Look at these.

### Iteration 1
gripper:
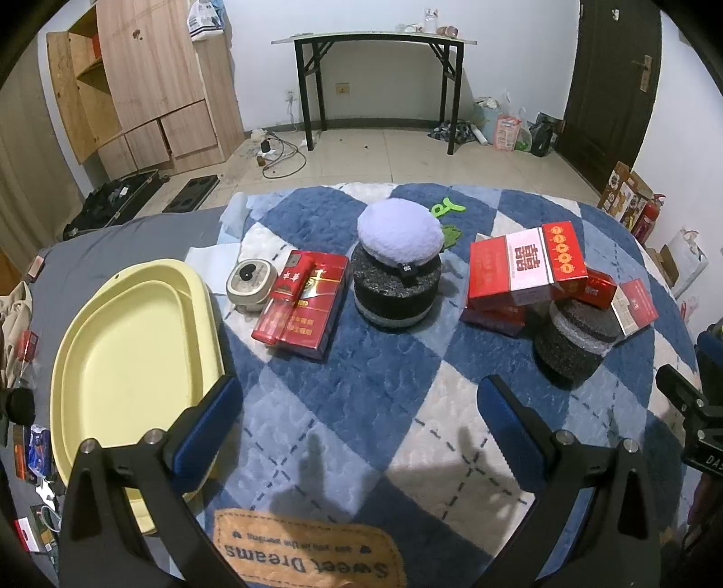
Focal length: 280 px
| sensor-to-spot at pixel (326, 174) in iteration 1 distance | 136 centimetres |
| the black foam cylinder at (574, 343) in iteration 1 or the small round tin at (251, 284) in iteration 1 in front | the black foam cylinder |

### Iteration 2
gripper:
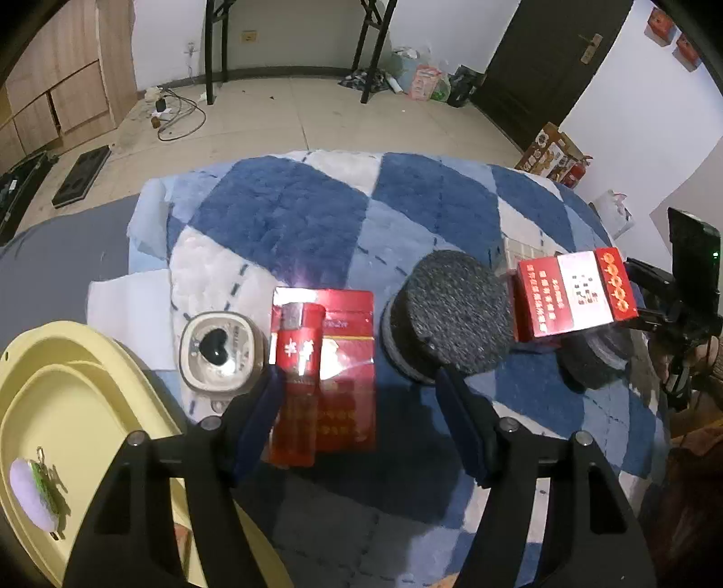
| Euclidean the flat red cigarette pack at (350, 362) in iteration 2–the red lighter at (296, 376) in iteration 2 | 3 centimetres |
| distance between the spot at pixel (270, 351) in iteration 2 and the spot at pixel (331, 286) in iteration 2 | 6 centimetres |
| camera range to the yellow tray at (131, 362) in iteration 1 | 22 centimetres |
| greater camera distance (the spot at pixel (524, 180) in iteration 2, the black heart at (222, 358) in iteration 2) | the spot at pixel (524, 180) in iteration 2 |
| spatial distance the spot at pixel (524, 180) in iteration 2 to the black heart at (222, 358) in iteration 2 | 37 centimetres |
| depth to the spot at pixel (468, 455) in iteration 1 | 17 centimetres |
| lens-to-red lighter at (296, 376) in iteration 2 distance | 12 centimetres |
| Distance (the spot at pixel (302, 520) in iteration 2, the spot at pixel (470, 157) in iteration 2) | 170 centimetres |
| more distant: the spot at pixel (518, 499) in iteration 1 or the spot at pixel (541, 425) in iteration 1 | the spot at pixel (518, 499) in iteration 1 |
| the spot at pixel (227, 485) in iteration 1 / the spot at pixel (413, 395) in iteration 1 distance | 17 centimetres |
